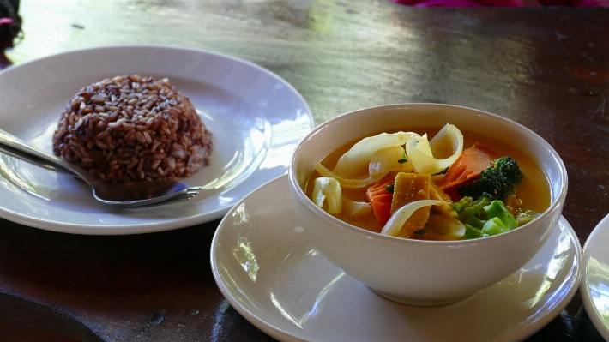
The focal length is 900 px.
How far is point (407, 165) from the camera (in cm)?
50.6
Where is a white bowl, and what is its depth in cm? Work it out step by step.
Location: (407, 255)
Opposite edges: (292, 196), (551, 227)
Apparent size = √((551 − 292)² + (227 − 196)²) = 261 px
Actual size ≈ 13.7 cm
Distance = focal length × actual size ÷ apparent size = 900 × 13.7 ÷ 261 = 47.2 cm
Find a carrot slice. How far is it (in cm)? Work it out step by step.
Location: (468, 165)
Opposite edges: (439, 188), (490, 150)
Apparent size = √((490 − 439)² + (188 − 150)²) = 64 px
Actual size ≈ 3.6 cm
Distance = focal length × actual size ÷ apparent size = 900 × 3.6 ÷ 64 = 50.6 cm
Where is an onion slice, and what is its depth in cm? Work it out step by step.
Location: (367, 151)
Opposite edges: (333, 171), (413, 132)
Apparent size = √((413 − 333)² + (171 − 132)²) = 89 px
Actual size ≈ 5.2 cm
Distance = focal length × actual size ÷ apparent size = 900 × 5.2 ÷ 89 = 52.6 cm
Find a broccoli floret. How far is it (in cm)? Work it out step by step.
Location: (494, 181)
Opposite edges: (461, 195), (519, 169)
Apparent size = √((519 − 461)² + (195 − 169)²) = 64 px
Actual size ≈ 3.5 cm
Distance = focal length × actual size ÷ apparent size = 900 × 3.5 ÷ 64 = 49.2 cm
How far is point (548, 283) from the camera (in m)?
0.502
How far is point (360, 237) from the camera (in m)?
0.459
